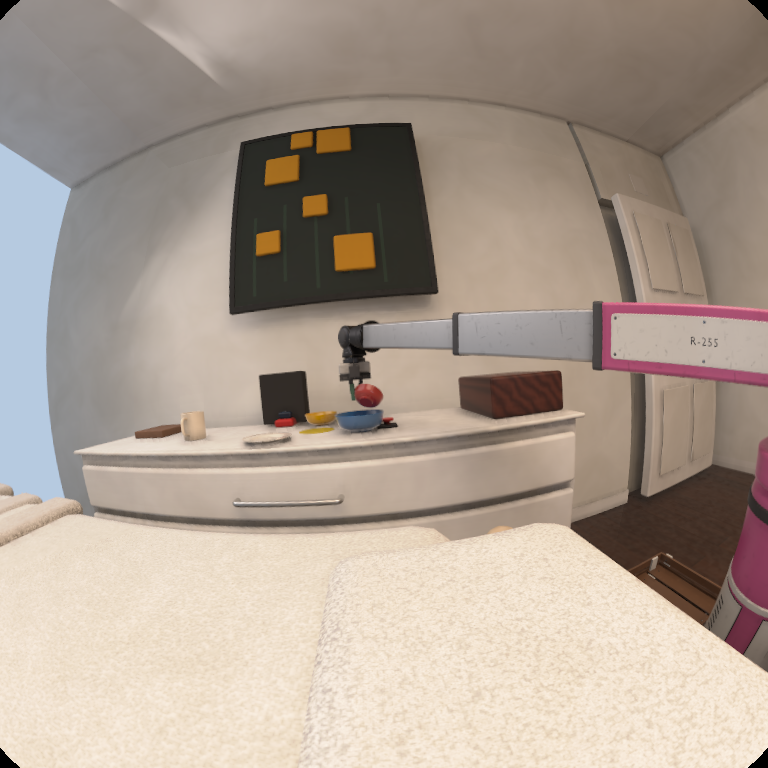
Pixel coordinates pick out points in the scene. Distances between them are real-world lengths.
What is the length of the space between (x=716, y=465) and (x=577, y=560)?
111.29 inches

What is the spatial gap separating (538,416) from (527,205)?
131.4 cm

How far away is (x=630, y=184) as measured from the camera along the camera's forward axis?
1525 millimetres

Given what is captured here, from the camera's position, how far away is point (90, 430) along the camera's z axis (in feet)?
4.52

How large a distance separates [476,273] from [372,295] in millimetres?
549

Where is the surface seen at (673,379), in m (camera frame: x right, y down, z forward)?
(1.806, -0.028, 1.411)

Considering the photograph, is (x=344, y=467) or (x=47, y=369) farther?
(x=47, y=369)

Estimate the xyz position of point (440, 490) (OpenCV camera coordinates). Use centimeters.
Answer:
(14.9, 28.0, 79.9)

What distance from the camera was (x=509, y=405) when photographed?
90.2 cm

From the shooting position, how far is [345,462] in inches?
31.42

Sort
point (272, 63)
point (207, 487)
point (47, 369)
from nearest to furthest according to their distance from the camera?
point (207, 487), point (272, 63), point (47, 369)

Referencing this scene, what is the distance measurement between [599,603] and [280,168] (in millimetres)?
1851

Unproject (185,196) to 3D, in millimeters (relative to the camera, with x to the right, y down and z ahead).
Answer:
(-1160, -1096, 1385)

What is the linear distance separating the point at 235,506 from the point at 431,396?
3.296ft

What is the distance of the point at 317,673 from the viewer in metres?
0.18

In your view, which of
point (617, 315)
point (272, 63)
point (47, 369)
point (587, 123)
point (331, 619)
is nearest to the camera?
point (331, 619)

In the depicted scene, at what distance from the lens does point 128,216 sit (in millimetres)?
1363

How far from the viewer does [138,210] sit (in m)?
1.37

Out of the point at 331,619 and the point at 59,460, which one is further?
the point at 59,460

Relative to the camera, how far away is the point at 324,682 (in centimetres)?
16.4

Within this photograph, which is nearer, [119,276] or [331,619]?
[331,619]

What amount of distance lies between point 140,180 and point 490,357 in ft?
8.03

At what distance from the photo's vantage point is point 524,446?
80.9 centimetres
